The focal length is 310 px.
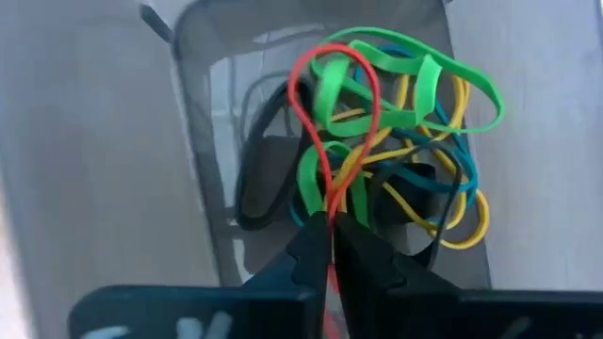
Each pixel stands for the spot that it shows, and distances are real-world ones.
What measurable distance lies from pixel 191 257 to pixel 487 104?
14.4cm

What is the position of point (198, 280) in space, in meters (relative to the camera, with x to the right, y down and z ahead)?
(-0.045, 0.045, 0.129)

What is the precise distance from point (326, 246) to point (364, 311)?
18 millimetres

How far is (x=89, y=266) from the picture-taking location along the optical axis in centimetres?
12.6

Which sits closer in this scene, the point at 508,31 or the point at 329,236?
the point at 329,236

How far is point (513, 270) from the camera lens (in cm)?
13.7

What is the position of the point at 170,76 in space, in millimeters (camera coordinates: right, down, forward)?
(-56, -40, 127)

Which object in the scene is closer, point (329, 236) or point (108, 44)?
point (329, 236)

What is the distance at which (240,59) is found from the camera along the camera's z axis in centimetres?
12.7

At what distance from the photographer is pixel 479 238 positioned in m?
0.132

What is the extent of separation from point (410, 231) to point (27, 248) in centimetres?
16.1

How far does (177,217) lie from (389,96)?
0.340 ft

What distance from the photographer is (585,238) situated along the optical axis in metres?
0.139

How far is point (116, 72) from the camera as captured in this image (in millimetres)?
126

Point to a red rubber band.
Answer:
[329, 112]

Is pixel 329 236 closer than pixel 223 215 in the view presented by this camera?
Yes

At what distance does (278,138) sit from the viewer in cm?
12.8

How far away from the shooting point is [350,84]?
121 mm
